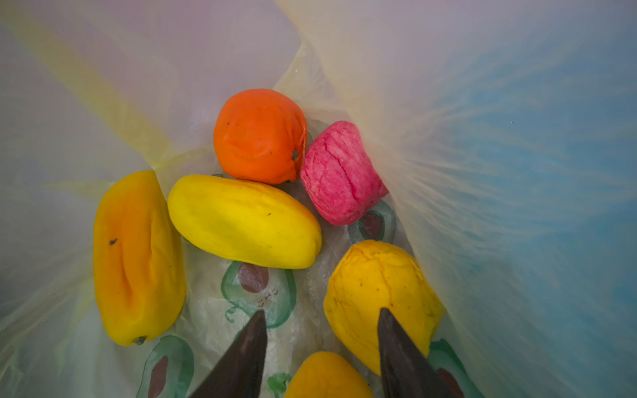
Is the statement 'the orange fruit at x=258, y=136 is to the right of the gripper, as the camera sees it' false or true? false
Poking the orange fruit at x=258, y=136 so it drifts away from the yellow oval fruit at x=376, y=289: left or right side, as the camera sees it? right
